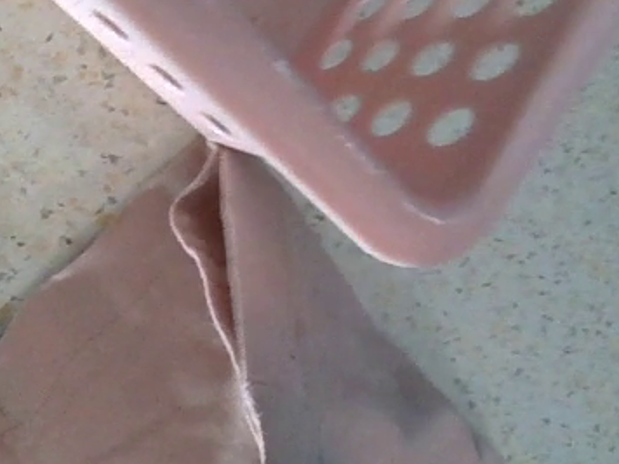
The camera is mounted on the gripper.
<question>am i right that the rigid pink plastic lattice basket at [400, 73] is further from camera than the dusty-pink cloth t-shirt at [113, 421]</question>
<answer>No</answer>
